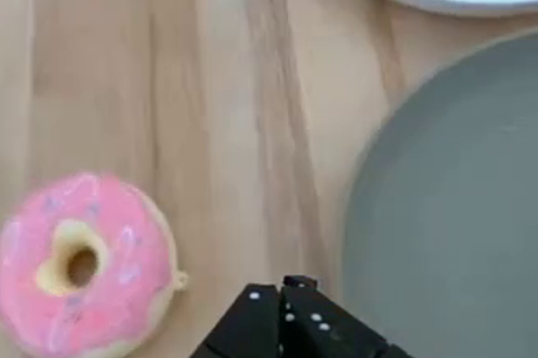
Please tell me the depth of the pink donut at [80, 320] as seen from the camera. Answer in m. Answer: Somewhere near 0.208 meters.
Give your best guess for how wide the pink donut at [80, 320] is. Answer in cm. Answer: 7.8 centimeters wide.
